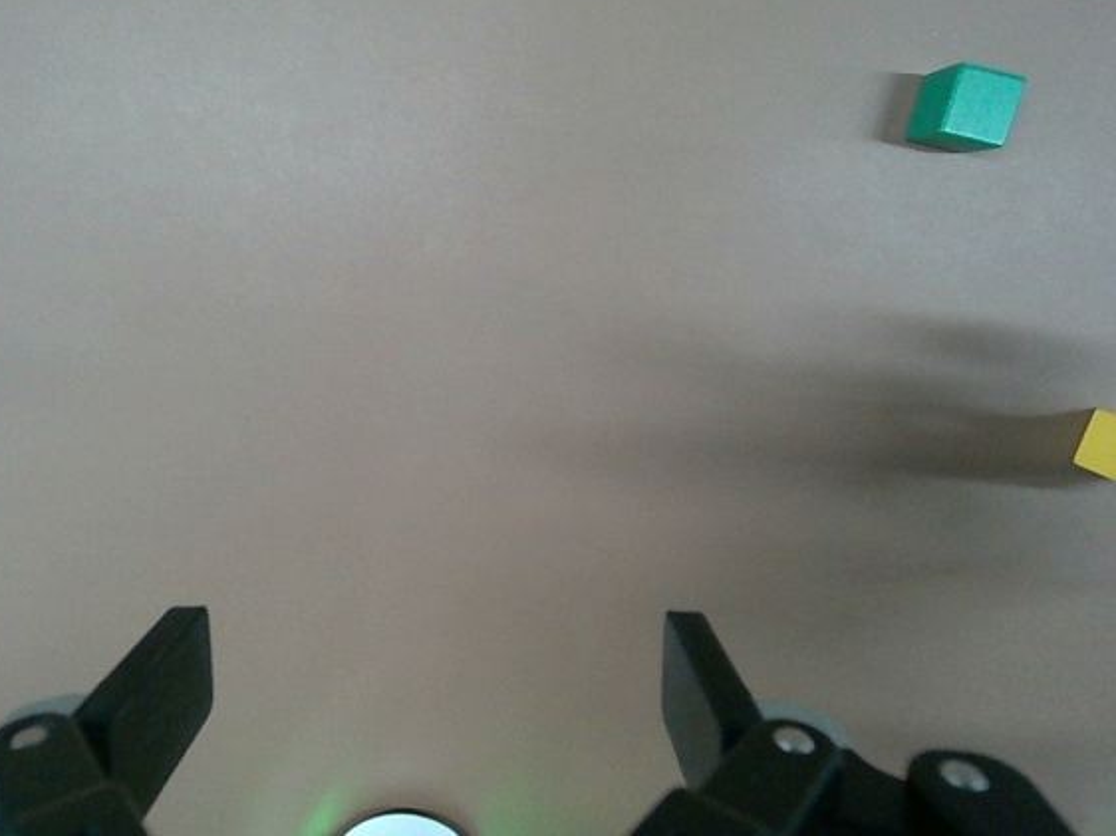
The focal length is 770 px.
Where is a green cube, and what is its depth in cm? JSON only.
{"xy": [964, 112], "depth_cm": 54.3}
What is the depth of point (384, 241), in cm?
61.9
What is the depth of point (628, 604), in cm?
67.3
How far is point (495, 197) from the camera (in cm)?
61.0
